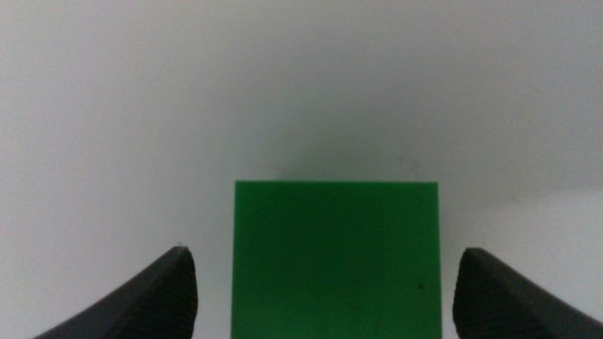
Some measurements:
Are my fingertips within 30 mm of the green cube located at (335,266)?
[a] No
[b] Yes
b
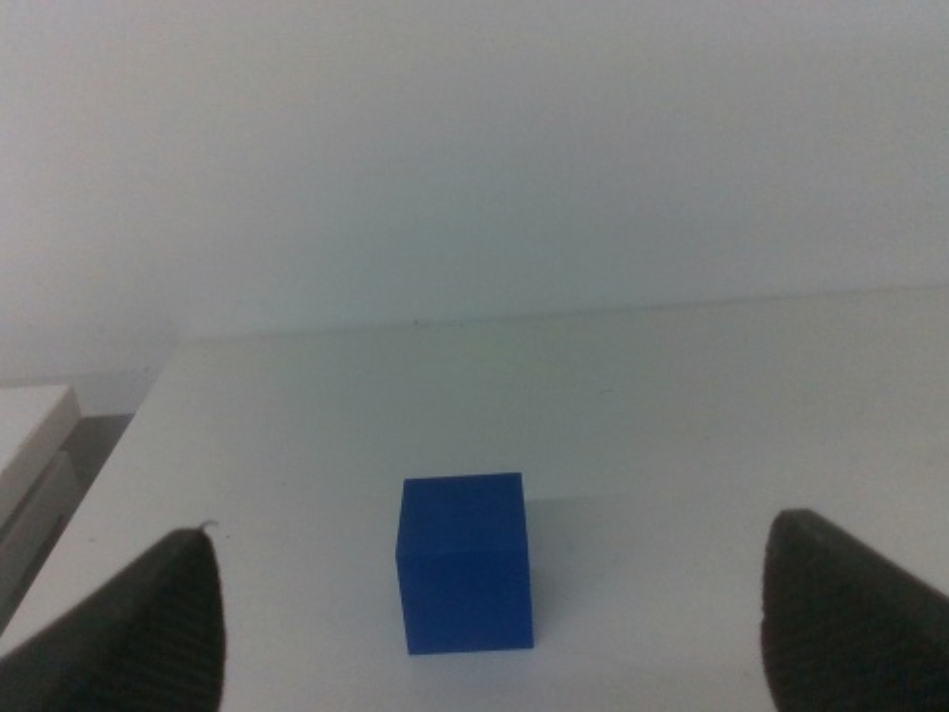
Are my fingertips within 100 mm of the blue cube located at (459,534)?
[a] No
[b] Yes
a
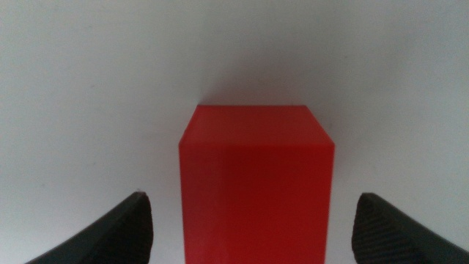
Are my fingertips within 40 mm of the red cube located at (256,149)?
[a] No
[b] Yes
b
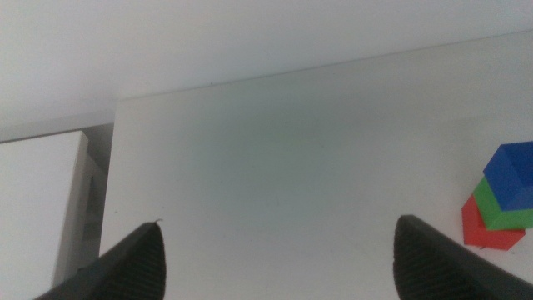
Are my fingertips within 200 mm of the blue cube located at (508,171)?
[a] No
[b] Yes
a
